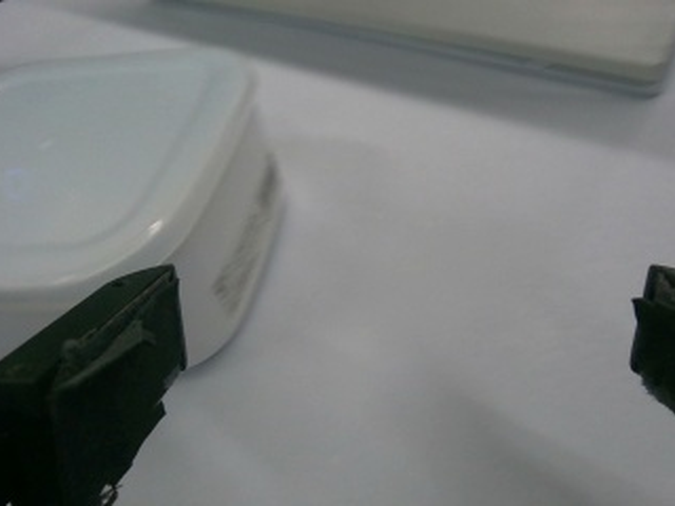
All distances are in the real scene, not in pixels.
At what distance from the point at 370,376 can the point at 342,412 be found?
15 millimetres

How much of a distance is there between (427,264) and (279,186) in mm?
82

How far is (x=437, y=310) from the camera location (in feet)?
0.536

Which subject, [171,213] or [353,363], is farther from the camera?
[353,363]

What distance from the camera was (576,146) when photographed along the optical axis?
200mm

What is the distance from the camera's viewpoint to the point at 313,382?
15.6 cm

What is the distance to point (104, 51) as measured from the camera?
35.3cm

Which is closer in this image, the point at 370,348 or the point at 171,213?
the point at 171,213

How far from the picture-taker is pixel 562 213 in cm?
17.9

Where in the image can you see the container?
(79, 180)

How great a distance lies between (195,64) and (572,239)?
158mm

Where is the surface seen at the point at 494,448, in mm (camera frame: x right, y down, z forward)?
(46, 58, 132)

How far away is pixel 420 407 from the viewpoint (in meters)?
0.143

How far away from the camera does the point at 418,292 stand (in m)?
0.170

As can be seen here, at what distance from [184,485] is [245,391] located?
33 mm

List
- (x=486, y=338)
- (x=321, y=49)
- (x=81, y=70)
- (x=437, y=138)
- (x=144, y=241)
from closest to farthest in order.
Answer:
(x=144, y=241), (x=486, y=338), (x=81, y=70), (x=437, y=138), (x=321, y=49)

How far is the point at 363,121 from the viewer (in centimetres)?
24.0

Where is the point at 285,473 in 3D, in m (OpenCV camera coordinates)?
(-0.015, 0.067, 0.140)
